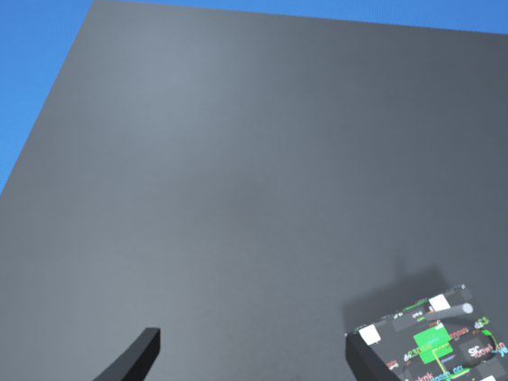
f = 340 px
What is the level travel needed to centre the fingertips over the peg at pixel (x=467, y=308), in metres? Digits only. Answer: 0.17
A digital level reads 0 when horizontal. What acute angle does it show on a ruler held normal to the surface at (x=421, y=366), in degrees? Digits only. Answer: 90
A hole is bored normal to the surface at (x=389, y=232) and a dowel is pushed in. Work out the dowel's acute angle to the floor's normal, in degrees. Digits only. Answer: 0
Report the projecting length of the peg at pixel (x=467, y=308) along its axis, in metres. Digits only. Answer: 0.06
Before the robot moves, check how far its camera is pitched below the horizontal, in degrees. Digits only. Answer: 64
